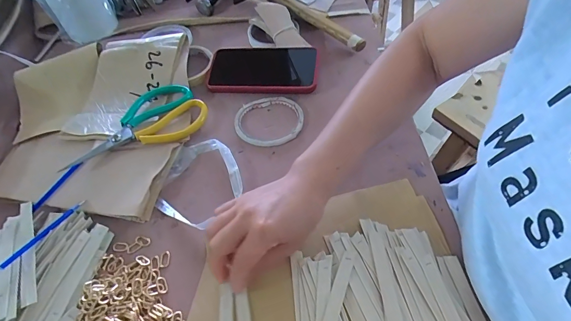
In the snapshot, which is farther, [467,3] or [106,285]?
[106,285]

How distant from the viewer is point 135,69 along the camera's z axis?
0.508m

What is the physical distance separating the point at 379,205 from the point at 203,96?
0.991 feet

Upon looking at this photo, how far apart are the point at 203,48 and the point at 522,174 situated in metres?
0.487

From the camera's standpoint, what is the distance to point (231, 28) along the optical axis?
1.981 ft

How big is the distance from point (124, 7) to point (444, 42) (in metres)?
0.584

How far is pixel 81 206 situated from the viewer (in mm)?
396

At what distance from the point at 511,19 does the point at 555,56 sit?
4.02 inches

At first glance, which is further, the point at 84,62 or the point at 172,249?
the point at 84,62

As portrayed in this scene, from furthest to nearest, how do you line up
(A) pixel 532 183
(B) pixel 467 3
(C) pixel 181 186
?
(C) pixel 181 186 → (B) pixel 467 3 → (A) pixel 532 183

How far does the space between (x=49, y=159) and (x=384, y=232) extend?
43.4 cm

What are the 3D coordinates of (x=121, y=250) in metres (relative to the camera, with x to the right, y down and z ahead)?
(-0.182, 0.100, 0.374)

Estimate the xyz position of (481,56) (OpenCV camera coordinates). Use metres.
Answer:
(0.195, -0.103, 0.336)

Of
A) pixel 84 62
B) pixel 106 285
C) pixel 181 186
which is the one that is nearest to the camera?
pixel 106 285

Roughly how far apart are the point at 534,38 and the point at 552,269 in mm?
152

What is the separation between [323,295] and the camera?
0.318 metres

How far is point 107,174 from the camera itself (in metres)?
0.418

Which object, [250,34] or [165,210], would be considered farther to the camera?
[250,34]

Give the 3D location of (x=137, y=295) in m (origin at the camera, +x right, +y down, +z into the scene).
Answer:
(-0.147, 0.134, 0.335)

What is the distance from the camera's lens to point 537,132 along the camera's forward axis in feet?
0.722

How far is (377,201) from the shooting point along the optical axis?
385 mm

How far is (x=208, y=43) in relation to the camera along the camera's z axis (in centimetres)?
57.8

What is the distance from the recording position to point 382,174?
404mm
